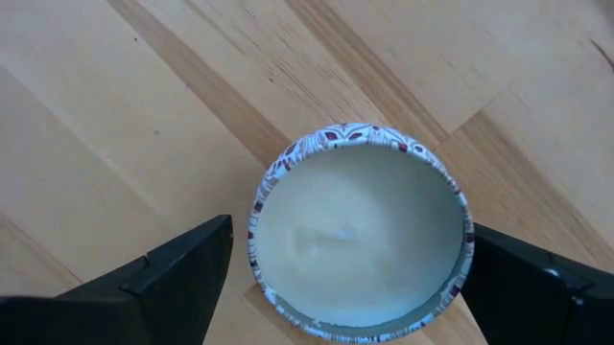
**Question:** Estimate how far the small candle cup sits to the left or right of the gripper tips.
**Answer:** 0.4 cm right

